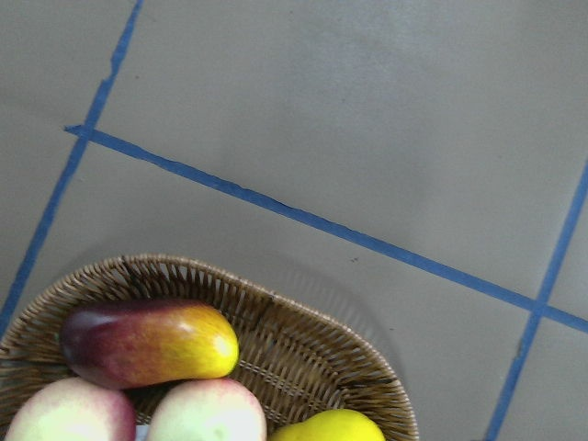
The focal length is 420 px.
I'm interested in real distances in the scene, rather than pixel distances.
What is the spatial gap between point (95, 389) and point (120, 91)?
0.23m

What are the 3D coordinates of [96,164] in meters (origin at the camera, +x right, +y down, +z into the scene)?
(-0.162, -0.044, 0.345)

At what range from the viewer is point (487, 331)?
352 millimetres

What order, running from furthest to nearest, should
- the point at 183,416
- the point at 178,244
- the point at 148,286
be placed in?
the point at 178,244 > the point at 148,286 > the point at 183,416

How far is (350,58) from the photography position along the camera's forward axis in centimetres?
35.6

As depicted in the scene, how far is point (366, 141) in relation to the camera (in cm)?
35.4

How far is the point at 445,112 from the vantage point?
1.171ft

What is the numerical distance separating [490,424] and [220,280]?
0.828ft

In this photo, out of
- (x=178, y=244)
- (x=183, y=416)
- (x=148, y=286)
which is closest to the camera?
(x=183, y=416)

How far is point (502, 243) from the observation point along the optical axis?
13.97 inches

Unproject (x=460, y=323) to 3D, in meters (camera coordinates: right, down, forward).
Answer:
(0.137, 0.087, 0.352)

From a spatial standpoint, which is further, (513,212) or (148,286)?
(513,212)

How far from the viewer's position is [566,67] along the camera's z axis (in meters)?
0.36

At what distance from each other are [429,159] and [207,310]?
0.708 feet

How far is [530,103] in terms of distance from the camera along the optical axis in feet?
1.18

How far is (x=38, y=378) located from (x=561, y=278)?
422 mm

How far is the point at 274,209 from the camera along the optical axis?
349 mm

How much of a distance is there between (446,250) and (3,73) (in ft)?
1.29

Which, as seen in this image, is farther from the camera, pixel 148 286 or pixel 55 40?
pixel 55 40

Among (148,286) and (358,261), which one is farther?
(358,261)

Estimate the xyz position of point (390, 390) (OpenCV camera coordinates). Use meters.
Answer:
(0.069, 0.124, 0.308)

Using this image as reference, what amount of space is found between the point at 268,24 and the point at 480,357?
1.076 ft

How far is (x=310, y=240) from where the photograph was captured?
0.35 m
